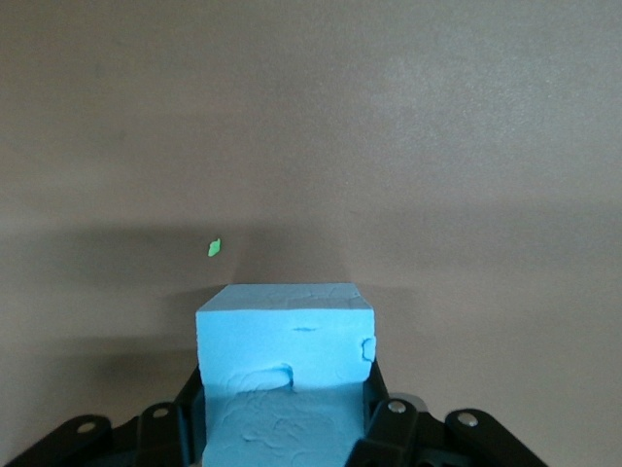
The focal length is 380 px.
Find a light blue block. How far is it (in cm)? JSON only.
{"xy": [288, 349], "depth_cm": 12.4}
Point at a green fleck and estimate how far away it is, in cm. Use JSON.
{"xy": [215, 247], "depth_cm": 18.3}
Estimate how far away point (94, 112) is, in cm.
17.4
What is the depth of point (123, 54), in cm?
17.0
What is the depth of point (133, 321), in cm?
18.8
